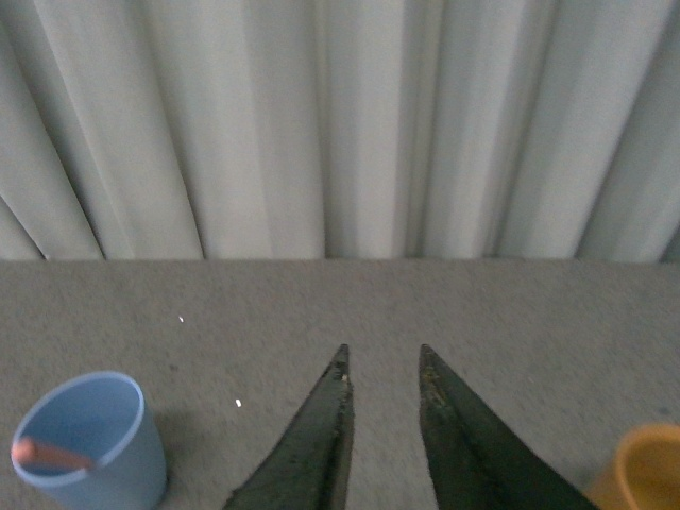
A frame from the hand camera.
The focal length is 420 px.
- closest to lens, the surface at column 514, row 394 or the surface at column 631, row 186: surface at column 514, row 394
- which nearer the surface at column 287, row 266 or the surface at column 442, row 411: surface at column 442, row 411
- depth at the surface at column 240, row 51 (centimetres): 42.5
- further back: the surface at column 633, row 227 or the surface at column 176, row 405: surface at column 633, row 227
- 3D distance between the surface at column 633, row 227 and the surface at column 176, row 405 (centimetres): 61.8
